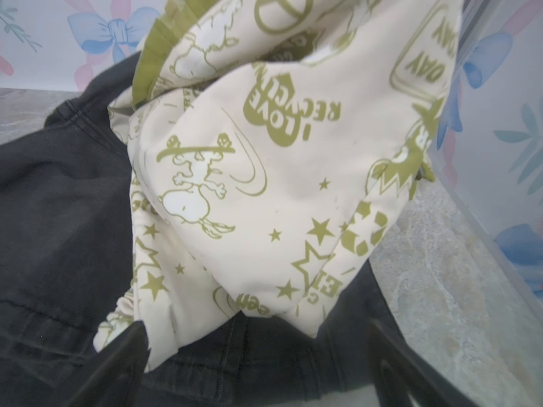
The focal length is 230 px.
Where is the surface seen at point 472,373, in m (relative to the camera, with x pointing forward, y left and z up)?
(0.176, -0.146, -0.116)

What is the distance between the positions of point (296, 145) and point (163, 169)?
0.084 metres

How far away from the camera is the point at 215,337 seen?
0.152 meters

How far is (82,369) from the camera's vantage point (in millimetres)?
64

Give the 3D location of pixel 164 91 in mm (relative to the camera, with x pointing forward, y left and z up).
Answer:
(167, 82, 79)

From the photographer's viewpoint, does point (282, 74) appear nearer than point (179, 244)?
Yes

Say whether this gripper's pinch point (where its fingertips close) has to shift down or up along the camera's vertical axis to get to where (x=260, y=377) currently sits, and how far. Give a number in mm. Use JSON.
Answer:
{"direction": "down", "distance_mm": 54}

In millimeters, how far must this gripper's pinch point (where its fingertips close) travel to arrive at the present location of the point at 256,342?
77

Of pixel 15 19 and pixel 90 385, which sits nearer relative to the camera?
pixel 90 385

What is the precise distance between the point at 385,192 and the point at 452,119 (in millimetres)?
362

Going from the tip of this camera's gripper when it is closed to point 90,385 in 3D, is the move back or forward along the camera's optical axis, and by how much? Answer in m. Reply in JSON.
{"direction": "back", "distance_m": 0.034}

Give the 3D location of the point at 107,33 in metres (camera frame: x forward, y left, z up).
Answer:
(0.333, 0.251, 0.244)

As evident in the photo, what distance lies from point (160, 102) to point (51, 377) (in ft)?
0.609

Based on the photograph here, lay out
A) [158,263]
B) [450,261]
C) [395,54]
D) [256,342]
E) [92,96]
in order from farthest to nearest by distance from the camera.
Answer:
[450,261] → [92,96] → [256,342] → [158,263] → [395,54]

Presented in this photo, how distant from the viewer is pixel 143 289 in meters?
0.125

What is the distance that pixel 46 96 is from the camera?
33.9cm

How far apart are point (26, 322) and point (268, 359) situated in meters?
0.144

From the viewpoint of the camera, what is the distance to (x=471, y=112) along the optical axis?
0.356 meters

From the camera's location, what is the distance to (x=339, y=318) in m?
0.169

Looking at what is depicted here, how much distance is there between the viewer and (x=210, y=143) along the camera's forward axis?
0.450ft

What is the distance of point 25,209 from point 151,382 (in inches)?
7.34

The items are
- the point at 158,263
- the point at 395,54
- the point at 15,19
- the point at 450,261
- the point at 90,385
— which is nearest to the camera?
the point at 90,385

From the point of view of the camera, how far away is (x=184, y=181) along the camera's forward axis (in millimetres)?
139

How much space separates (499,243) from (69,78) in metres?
0.691

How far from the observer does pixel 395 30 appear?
10.4 centimetres

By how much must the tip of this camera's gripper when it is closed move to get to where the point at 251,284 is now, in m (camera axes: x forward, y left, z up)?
(0.037, 0.005, 0.007)

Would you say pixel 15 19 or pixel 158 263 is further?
pixel 15 19
